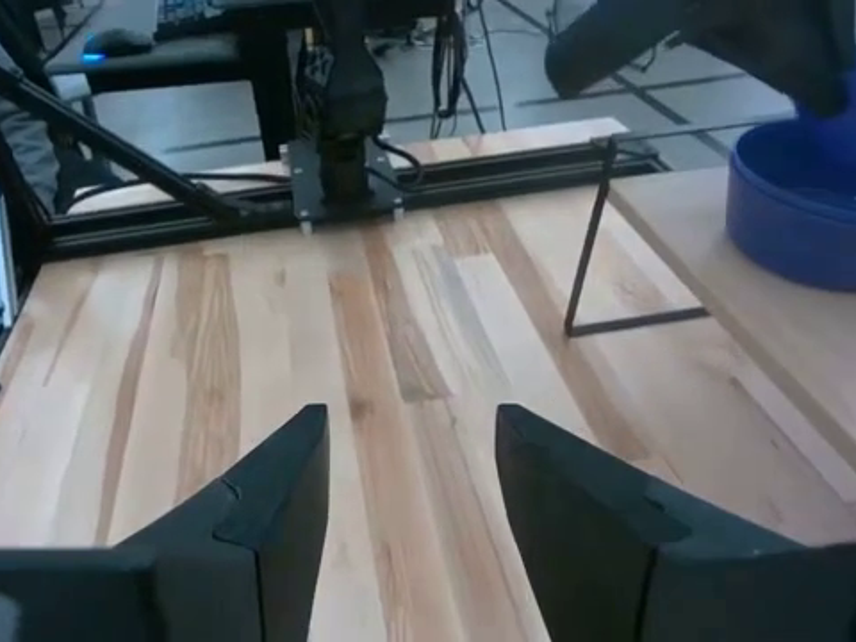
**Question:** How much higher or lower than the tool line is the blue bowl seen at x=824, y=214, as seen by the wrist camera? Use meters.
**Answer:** up by 0.006

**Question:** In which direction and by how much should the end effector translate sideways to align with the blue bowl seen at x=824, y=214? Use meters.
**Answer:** right by 0.222

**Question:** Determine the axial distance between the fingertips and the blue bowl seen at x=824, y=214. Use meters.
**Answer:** 0.191

